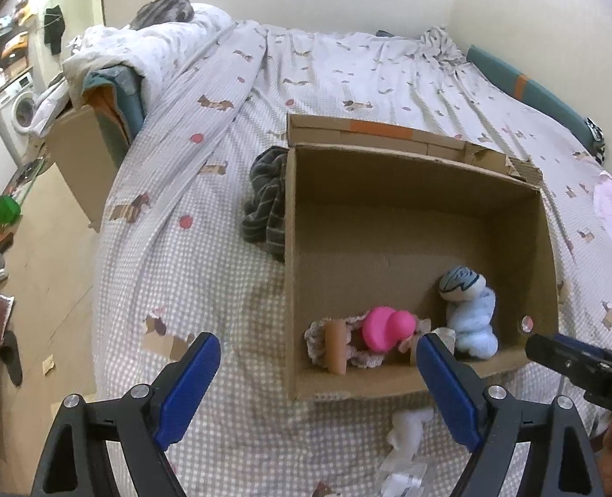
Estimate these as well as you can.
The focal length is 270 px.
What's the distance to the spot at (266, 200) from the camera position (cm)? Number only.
32.2
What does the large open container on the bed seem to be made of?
Brown cardboard
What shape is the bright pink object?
It looks like two rounded lobes joined together, one bigger than the other.
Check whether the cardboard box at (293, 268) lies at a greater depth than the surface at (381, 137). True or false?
False
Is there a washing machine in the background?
Yes, at the left.
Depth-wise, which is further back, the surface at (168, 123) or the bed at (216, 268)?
surface at (168, 123)
